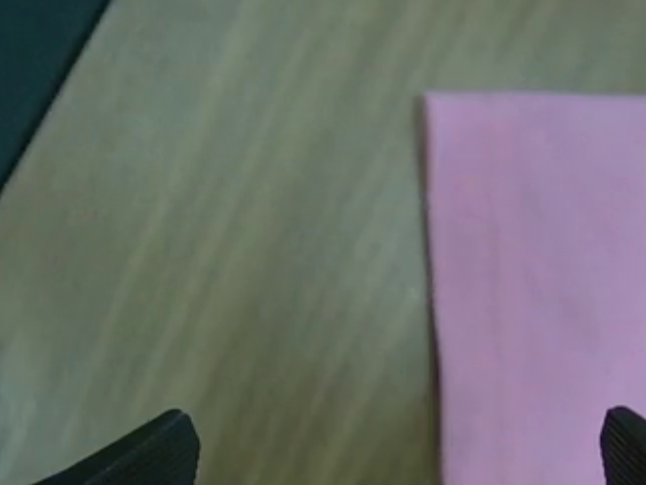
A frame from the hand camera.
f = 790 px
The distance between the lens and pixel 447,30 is 0.218 m.
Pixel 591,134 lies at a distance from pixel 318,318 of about 0.092 m.
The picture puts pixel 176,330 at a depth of 0.203 m.
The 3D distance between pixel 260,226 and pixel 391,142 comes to 0.041 m.
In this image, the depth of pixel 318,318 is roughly 0.207 m.
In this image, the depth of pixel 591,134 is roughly 0.218 m.
